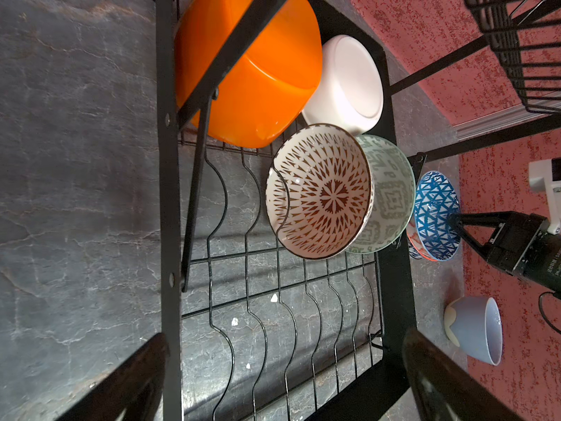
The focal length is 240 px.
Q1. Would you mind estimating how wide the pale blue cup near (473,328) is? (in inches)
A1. About 5.0 in.

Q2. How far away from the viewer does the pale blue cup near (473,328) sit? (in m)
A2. 0.454 m.

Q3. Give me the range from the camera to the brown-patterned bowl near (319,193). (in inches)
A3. About 10.2 in.

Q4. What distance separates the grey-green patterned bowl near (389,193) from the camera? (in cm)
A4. It's about 26.4 cm away.

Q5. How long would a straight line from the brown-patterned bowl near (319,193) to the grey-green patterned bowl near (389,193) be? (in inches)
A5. roughly 3.1 in

